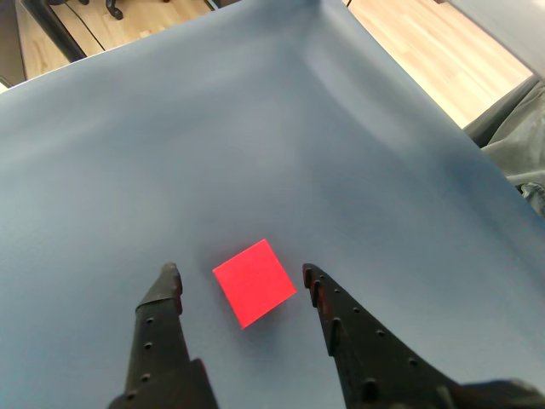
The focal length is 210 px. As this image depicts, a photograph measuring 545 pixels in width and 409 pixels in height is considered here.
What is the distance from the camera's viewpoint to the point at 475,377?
0.440 feet

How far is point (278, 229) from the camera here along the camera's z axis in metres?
0.16

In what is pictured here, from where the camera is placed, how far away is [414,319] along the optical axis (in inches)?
5.67

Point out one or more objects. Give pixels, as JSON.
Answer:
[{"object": "red cube", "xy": [255, 283]}]

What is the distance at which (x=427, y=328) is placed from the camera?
0.467 ft

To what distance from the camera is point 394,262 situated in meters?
0.15

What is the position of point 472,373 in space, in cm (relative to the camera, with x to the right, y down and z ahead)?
(13.6, 11.2, 13.4)

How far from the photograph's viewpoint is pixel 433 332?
14.2 centimetres

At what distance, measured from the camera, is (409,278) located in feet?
0.50

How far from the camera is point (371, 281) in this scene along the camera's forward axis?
0.15m

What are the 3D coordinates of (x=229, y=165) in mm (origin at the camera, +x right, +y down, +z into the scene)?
(-31, -32, 175)
